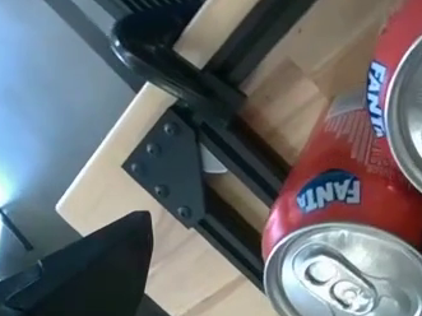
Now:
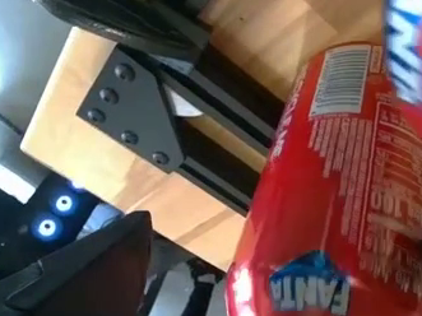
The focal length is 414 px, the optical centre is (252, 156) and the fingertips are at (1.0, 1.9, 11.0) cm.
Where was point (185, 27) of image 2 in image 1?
[227, 94]
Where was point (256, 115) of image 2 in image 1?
[272, 173]
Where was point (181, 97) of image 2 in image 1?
[213, 154]
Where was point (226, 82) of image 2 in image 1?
[250, 145]
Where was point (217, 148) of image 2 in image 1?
[232, 211]
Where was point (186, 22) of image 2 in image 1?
[229, 89]
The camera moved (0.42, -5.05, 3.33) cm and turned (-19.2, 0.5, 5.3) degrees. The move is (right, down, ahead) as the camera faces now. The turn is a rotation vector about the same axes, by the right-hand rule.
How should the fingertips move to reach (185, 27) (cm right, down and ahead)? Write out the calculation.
Match in image 1: (227, 94)
Lens distortion: small
Without the rotation = (227, 94) rotated by (19.2, -0.5, -5.3) degrees = (207, -58)
Disparity in y = -58 − 27 = -85 px
Pixels from centre = -58 − 156 = -214 px
Depth = (focal length × move down − pixels from centre × move ahead) / disparity = (414 × (-5.05) − (-214) × 3.33) / (-85) = (-2090.7 − (-712.62)) / (-85) = -1378.08 / (-85) = 16.2 cm
Right of the camera = (x − centre x) × depth / focal length = (185 − 252) × 16.2 / 414 = -2.6 cm
Down from the camera = (y − centre y) × depth / focal length = (27 − 156) × 16.2 / 414 = -5.0 cm
Offset = (right, down, depth) − fingertips = (-2.6, -5.0, 16.2) − (1.0, 1.9, 11.0) = (-3.6, -6.9, 5.2) cm
Between the fingers? no
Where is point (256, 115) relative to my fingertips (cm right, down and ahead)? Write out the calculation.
Match in image 1: (272, 173)
Lens distortion: small
Without the rotation = (272, 173) rotated by (19.2, -0.5, -5.3) degrees = (264, 29)
Disparity in y = 29 − 115 = -86 px
Pixels from centre = 29 − 156 = -127 px
Depth = (focal length × move down − pixels from centre × move ahead) / disparity = (414 × (-5.05) − (-127) × 3.33) / (-86) = (-2090.7 − (-422.91)) / (-86) = -1667.79 / (-86) = 19.4 cm
Right of the camera = (x − centre x) × depth / focal length = (256 − 252) × 19.4 / 414 = 0.2 cm
Down from the camera = (y − centre y) × depth / focal length = (115 − 156) × 19.4 / 414 = -1.9 cm
Offset = (right, down, depth) − fingertips = (0.2, -1.9, 19.4) − (1.0, 1.9, 11.0) = (-0.8, -3.8, 8.4) cm
Between the fingers? no
